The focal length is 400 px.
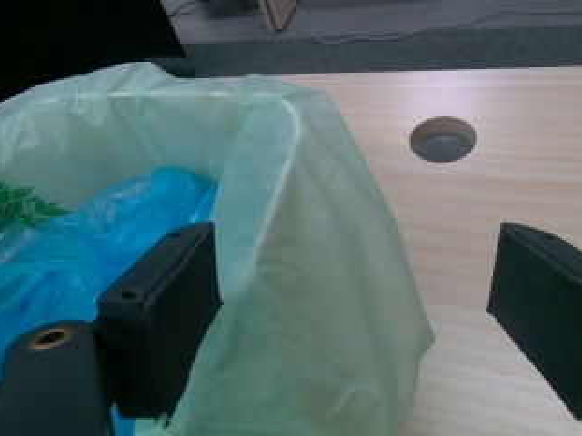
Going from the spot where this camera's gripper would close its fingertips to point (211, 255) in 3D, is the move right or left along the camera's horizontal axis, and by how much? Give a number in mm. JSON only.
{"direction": "left", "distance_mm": 34}

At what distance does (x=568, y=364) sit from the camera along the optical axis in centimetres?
7.0

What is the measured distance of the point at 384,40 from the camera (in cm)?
143.5

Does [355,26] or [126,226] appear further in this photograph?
[355,26]

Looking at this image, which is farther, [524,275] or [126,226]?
[126,226]

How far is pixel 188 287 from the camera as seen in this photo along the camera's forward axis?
7.6 centimetres

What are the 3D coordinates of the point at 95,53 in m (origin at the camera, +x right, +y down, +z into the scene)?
(-0.711, -0.603, 1.490)

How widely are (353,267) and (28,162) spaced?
165 mm

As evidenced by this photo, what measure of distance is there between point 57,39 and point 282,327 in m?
1.602

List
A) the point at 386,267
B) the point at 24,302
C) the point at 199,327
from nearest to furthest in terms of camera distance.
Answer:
the point at 199,327
the point at 386,267
the point at 24,302

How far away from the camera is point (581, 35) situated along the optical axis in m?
1.189

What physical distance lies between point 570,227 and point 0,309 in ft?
0.971

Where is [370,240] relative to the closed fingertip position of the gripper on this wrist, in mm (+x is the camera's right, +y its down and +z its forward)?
(11, 1, 24)

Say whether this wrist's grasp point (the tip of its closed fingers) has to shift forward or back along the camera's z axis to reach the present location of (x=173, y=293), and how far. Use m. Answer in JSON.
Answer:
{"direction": "back", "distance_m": 0.041}

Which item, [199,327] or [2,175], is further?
[2,175]

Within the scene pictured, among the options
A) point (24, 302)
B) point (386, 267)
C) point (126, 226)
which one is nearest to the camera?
point (386, 267)

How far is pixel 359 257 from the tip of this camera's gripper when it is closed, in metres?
0.023

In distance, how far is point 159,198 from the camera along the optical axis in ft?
0.626

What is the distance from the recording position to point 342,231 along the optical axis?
132 mm

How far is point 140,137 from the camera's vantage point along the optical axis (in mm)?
194

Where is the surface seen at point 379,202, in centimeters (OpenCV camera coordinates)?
(3.3, -0.6, 14.4)

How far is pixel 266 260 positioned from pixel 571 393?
0.078m

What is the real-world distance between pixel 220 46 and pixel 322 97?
173.9 cm

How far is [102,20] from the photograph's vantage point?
137.2 centimetres

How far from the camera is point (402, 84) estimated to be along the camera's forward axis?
0.351m

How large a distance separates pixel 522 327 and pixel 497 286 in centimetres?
1.2

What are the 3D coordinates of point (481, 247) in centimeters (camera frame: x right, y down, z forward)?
(12.2, 1.9, 24.6)
